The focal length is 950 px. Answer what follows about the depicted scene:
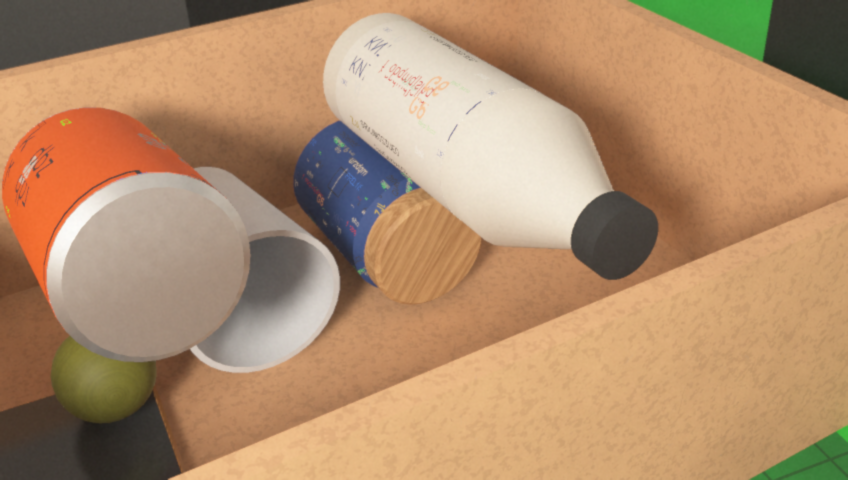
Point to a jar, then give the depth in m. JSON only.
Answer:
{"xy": [382, 218], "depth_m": 0.448}

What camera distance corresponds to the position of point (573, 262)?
1.666ft

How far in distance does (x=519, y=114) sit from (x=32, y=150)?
19.8cm

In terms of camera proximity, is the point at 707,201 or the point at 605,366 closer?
the point at 605,366

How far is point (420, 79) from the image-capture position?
1.342 feet

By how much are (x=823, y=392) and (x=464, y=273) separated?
177 millimetres

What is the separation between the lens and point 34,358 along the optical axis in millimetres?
457

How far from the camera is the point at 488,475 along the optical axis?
0.958 feet

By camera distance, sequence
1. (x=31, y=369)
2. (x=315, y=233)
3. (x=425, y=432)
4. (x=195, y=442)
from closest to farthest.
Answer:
(x=425, y=432) < (x=195, y=442) < (x=31, y=369) < (x=315, y=233)

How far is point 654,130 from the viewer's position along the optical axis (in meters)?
0.50

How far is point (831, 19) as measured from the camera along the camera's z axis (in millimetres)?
495

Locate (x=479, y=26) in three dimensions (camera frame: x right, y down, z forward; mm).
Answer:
(33, -128, 569)

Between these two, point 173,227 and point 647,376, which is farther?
point 173,227

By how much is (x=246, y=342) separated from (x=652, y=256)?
22.0 centimetres

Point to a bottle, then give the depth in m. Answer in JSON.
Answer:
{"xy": [484, 145], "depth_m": 0.364}

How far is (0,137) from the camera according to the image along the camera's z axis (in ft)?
1.50

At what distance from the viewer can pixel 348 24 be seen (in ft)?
1.72

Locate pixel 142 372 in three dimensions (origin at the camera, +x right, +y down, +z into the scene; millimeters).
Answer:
(-117, 55, 394)

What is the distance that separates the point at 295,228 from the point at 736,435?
20.3 centimetres
